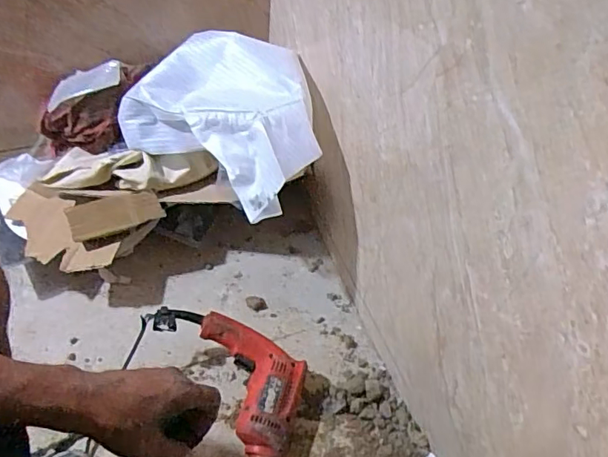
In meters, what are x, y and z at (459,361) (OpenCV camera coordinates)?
(0.198, 0.170, 0.658)

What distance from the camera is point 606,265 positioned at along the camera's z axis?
40.6 cm

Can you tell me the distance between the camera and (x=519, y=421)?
564 mm

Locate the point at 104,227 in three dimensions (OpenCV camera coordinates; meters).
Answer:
(-0.346, -0.002, 0.896)

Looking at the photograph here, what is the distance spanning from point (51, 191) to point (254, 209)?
43.5 centimetres

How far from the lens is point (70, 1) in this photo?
0.946 m

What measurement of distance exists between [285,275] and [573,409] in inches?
23.66

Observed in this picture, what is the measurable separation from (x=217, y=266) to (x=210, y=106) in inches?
12.45

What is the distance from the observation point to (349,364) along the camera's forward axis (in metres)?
0.886

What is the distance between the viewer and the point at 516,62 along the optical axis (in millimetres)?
457

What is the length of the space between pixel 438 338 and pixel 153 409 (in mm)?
390

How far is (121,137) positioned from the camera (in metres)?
0.960

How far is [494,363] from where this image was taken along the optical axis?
583mm

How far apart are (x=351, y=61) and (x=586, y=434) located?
0.568 m

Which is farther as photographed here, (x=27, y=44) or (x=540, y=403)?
(x=27, y=44)

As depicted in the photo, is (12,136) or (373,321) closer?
(373,321)

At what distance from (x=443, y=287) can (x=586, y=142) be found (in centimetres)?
29.3

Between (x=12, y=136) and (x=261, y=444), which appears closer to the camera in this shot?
(x=261, y=444)

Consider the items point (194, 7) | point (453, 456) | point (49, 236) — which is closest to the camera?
point (453, 456)

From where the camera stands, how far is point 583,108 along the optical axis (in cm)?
39.6

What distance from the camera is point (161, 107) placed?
888 mm

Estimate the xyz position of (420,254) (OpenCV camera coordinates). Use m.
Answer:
(0.157, 0.035, 0.698)

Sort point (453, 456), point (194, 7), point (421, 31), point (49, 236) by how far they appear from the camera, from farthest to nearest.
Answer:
point (194, 7), point (49, 236), point (453, 456), point (421, 31)
